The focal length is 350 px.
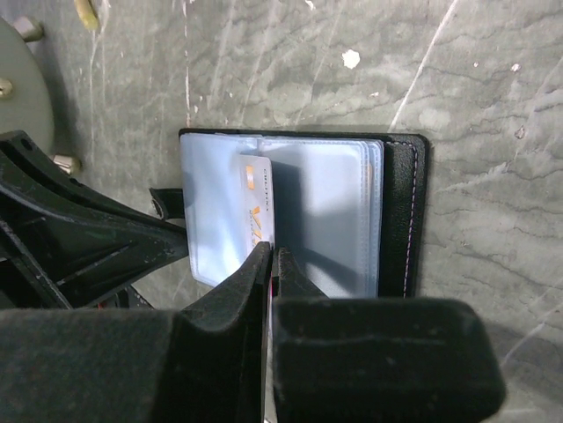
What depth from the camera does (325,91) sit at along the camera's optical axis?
0.464ft

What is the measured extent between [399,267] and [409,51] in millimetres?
76

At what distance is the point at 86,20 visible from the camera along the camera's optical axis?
27.5 centimetres

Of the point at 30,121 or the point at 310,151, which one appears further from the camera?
the point at 30,121

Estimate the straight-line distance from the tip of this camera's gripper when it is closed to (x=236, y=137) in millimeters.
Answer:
66

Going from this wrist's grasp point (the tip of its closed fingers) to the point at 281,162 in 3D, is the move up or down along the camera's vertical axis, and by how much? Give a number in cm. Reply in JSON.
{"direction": "up", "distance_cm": 3.8}

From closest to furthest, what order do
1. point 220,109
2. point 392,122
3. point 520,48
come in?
point 520,48 → point 392,122 → point 220,109

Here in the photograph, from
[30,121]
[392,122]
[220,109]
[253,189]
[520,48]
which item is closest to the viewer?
[520,48]

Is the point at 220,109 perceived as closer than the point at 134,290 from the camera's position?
Yes

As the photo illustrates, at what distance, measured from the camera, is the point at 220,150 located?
187 millimetres

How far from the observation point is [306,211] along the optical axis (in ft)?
0.497

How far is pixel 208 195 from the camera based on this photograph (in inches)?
7.91

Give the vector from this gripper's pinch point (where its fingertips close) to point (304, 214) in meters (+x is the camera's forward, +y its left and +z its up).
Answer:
(0.004, -0.010, 0.014)

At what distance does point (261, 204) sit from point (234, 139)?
0.040m

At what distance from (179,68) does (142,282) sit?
0.217 m

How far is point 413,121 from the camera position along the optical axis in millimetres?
119

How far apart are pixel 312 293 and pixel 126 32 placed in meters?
0.253

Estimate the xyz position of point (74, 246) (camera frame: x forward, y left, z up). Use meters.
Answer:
(0.195, 0.121, -0.021)

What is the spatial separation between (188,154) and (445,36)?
0.483 ft

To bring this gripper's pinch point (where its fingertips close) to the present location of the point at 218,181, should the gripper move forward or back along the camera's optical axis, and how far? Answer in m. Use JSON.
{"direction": "forward", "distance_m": 0.043}

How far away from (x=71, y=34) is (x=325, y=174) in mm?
327

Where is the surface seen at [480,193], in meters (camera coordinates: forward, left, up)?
(0.109, -0.061, 0.005)

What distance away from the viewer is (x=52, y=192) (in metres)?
0.186

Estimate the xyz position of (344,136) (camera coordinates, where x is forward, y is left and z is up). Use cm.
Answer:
(14.0, -2.3, 2.9)

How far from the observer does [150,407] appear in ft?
0.097

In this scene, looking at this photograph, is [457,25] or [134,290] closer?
[457,25]

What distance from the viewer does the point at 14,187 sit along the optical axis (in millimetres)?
167
